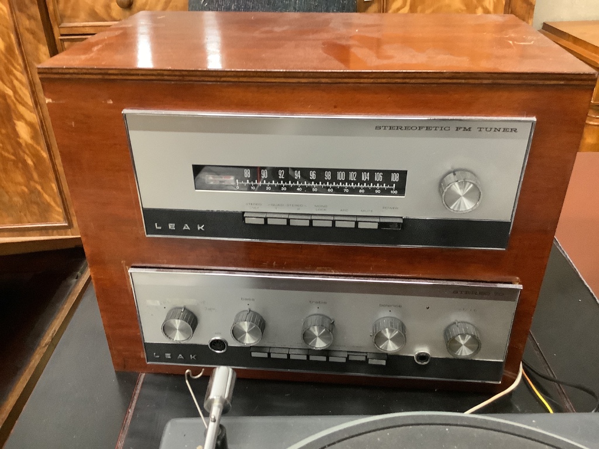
viewer distance to the white cable at [498, 394]: 643 millimeters
longest side of the silver amplifier faceplate at [333, 304]: 317 millimeters
the white cable at [498, 394] grip opening: 4 millimeters
distance from camera to the silver amplifier faceplate at [333, 304]: 618 millimeters
camera-to-yellow wire distance: 638 millimeters
estimated width of the yellow wire: 3 millimeters
